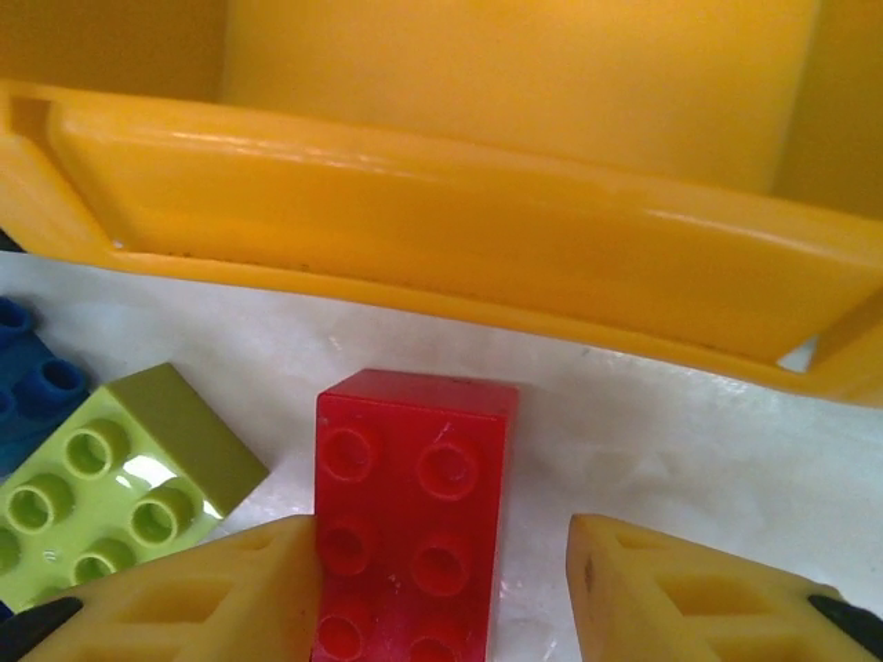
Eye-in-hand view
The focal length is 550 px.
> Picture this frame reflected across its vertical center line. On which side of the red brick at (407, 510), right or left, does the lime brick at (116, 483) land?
right
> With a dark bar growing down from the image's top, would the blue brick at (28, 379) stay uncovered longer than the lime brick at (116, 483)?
no
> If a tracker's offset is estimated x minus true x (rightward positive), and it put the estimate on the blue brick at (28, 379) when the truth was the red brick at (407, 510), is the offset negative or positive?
negative
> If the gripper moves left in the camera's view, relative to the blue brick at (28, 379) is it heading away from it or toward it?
toward it
